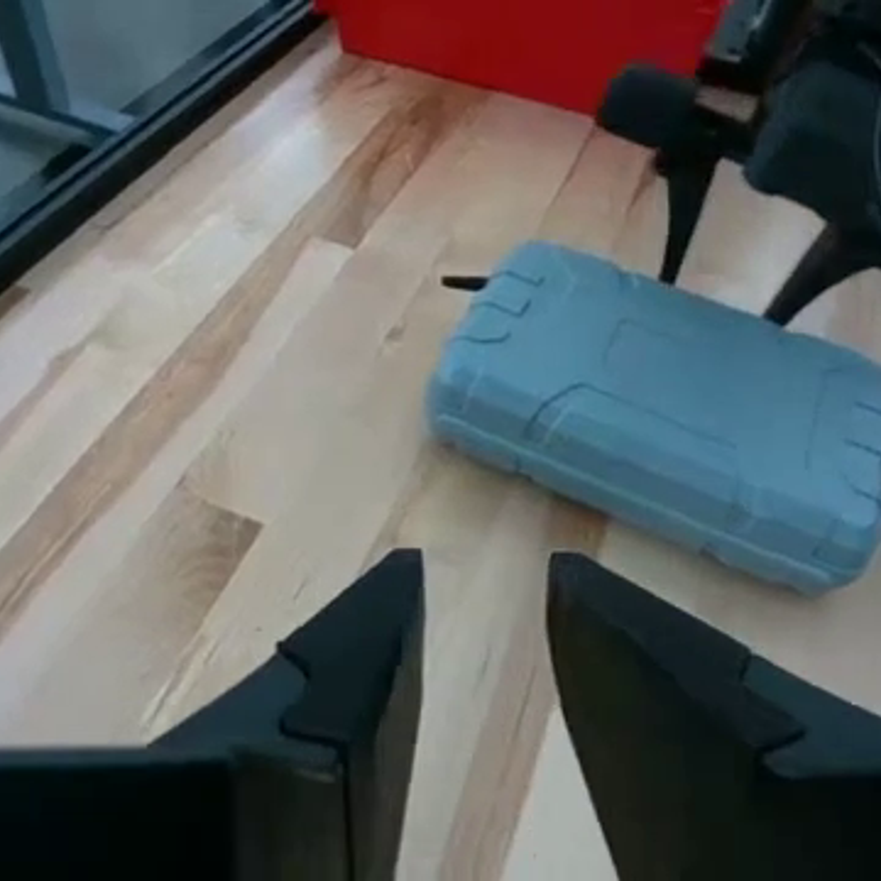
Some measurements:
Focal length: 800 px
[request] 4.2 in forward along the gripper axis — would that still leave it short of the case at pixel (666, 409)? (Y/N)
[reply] Y.
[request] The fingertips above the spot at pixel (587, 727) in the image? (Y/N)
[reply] Y.
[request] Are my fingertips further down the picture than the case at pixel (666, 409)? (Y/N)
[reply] Y.
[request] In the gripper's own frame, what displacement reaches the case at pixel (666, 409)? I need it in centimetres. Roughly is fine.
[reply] right 9, down 4, forward 22
